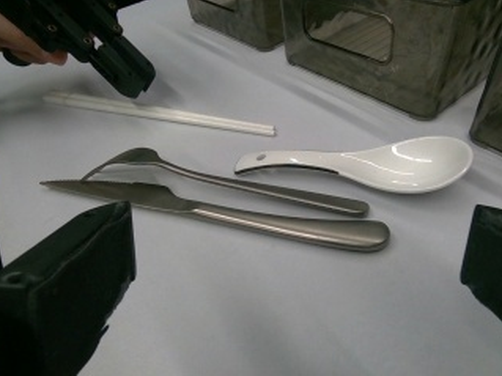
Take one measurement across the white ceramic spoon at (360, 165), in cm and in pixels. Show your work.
True size ≈ 12.9 cm
Opposite edges: (236, 165), (469, 165)
Size in the image = 469 - 236 = 233 px
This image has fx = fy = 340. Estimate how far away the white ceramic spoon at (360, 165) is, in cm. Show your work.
Depth = focal length * true size / size in the image = 340 * 12.9 / 233 = 18.8 cm
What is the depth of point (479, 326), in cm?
13.8
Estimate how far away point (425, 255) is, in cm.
16.3
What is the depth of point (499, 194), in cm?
18.0
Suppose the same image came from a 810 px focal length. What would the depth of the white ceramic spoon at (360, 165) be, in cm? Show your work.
Depth = focal length * true size / size in the image = 810 * 12.9 / 233 = 44.8 cm
